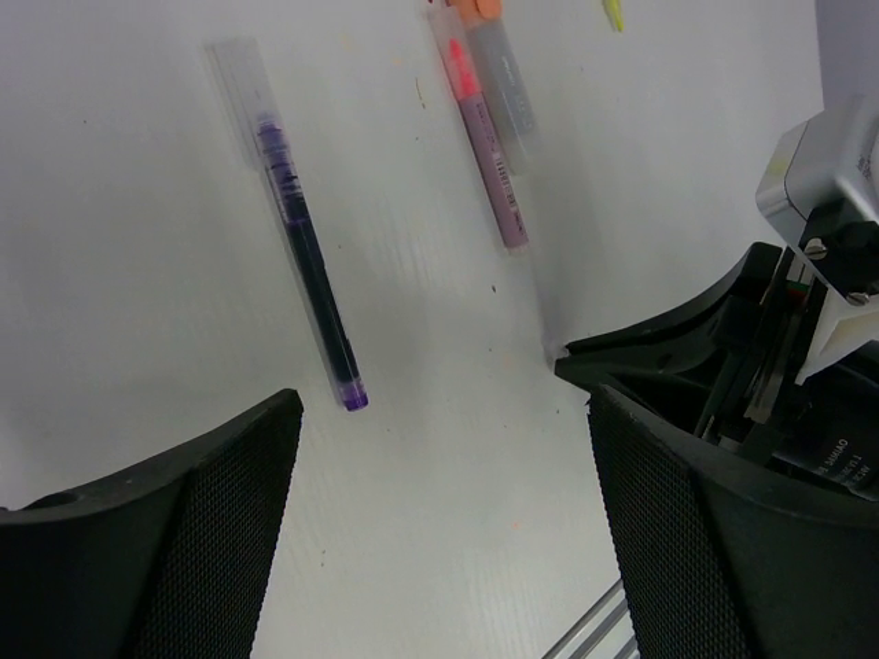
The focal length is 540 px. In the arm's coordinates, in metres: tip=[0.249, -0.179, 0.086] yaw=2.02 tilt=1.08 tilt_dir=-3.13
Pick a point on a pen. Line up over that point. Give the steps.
Pen: pixel (447, 24)
Where the gripper would land: (316, 387)
Error right in the image ≈ 0.058 m
Error up in the image ≈ 0.165 m
Image right, in the arm's axes = (cos(yaw), sin(yaw)) = (cos(2.02), sin(2.02)) = (-0.434, 0.901)
Image up, in the arm's axes = (-sin(yaw), cos(yaw)) = (-0.901, -0.434)
Move = error right · image right + error up · image up = 0.058 · (-0.434, 0.901) + 0.165 · (-0.901, -0.434) = (-0.174, -0.019) m
Target = tip + move = (0.249, -0.179) + (-0.174, -0.019) = (0.075, -0.198) m
Length of the move = √((-0.174)² + (-0.019)²) = 0.175 m
Lined up before the move (within 0.02 m)? 0.175 ≥ 0.02, so no
